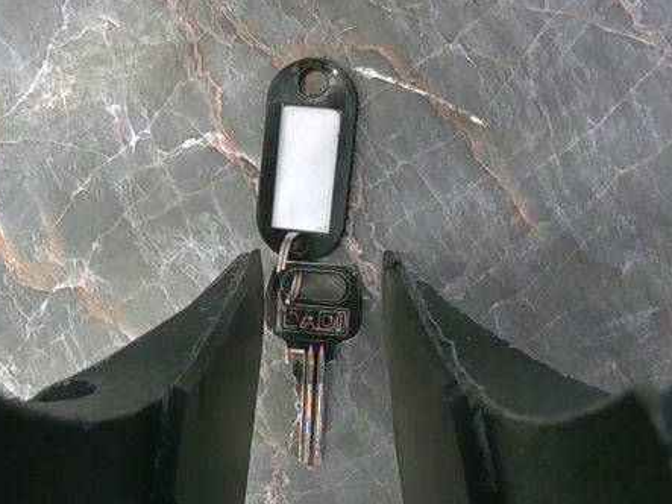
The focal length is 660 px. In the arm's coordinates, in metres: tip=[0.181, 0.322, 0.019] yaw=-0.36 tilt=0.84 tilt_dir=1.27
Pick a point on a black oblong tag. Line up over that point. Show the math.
Black oblong tag: pixel (311, 84)
Going straight down, the gripper lands at: (325, 259)
Error right in the image: about -0.003 m
Error up in the image: about 0.043 m
Image right, in the arm's axes = (cos(yaw), sin(yaw)) = (cos(-0.36), sin(-0.36)) = (0.936, -0.352)
Image up, in the arm's axes = (-sin(yaw), cos(yaw)) = (0.352, 0.936)
Move = error right * image right + error up * image up = -0.003 * (0.936, -0.352) + 0.043 * (0.352, 0.936) = (0.012, 0.041) m
Goal = tip + move = (0.181, 0.322) + (0.012, 0.041) = (0.193, 0.363) m
Length of the move = sqrt(0.012^2 + 0.041^2) = 0.043 m
Already lined up (within 0.02 m)? 0.043 >= 0.02, so no
